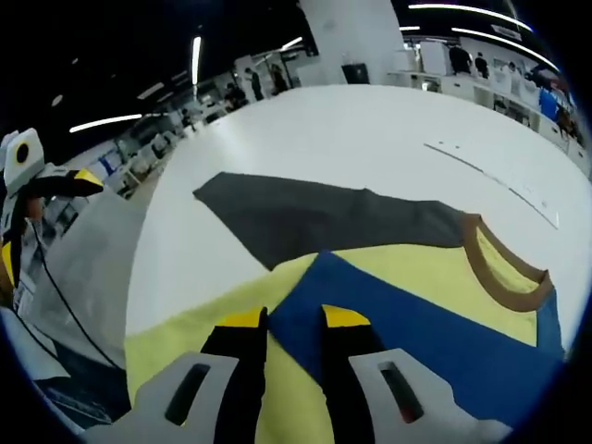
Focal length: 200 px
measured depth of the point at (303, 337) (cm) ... 12.9
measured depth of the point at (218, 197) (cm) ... 33.4
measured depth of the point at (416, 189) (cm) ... 20.7
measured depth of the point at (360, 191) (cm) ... 23.2
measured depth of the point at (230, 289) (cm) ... 18.4
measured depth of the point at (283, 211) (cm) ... 24.9
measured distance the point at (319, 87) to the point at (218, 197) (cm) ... 131.2
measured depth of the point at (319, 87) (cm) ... 118.2
